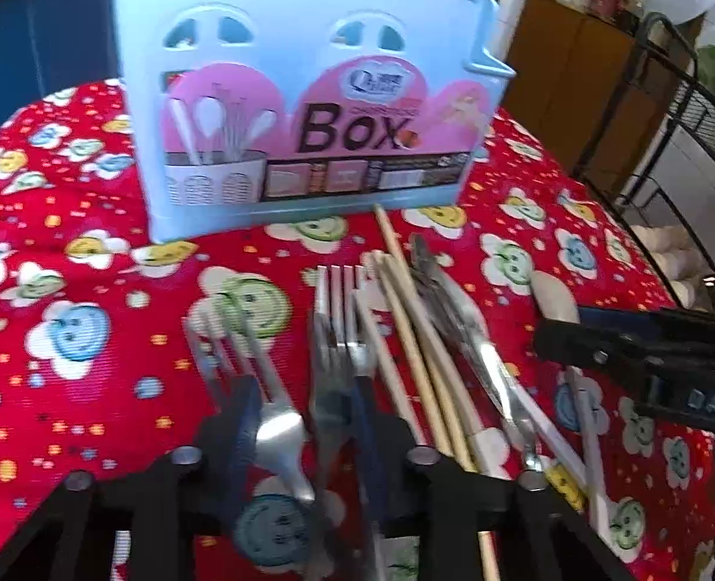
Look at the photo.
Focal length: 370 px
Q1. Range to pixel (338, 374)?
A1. 13.5 centimetres.

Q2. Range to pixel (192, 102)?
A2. 11.5 centimetres.

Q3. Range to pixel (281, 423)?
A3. 12.4 centimetres.

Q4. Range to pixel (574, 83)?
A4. 73.8 centimetres.

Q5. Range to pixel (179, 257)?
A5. 15.1 centimetres.

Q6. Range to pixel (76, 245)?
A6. 15.8 centimetres.

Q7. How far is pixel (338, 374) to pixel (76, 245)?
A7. 15.9 centimetres.

